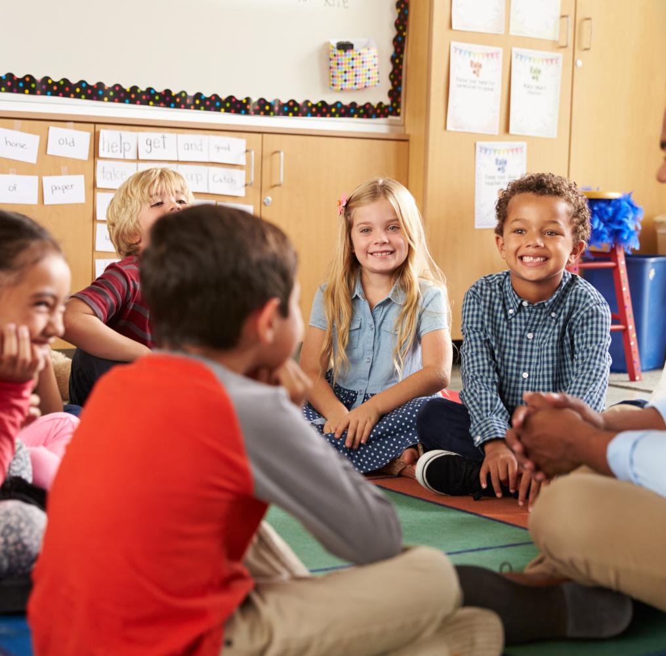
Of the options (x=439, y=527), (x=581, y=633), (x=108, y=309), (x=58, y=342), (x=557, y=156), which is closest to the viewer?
(x=581, y=633)

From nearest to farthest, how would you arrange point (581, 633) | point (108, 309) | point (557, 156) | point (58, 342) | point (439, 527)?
point (581, 633), point (439, 527), point (108, 309), point (58, 342), point (557, 156)

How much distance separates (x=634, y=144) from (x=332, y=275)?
233cm

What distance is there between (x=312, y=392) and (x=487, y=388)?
0.46 m

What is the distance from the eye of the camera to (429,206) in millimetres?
3549

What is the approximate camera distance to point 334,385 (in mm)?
2219

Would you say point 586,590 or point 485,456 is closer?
point 586,590

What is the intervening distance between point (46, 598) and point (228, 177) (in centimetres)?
263

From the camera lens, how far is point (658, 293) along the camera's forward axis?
373 centimetres

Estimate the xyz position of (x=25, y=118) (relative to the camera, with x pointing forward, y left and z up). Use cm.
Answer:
(304, 105, 71)

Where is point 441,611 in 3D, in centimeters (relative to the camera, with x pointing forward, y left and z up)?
(94, -11, -30)

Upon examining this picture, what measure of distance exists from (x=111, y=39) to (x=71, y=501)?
104 inches

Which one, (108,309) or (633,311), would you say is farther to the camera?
(633,311)

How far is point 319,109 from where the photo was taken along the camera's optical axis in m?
3.47

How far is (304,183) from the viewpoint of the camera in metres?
3.47

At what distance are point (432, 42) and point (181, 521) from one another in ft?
9.79

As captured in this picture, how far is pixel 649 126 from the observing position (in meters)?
4.05

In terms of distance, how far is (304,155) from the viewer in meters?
3.46

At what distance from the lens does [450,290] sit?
3.63 metres

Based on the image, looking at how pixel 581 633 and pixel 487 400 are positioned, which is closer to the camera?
pixel 581 633

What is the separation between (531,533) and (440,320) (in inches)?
37.7

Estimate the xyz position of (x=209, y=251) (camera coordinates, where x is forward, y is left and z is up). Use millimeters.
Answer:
(876, 121, 75)

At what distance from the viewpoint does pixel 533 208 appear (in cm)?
192
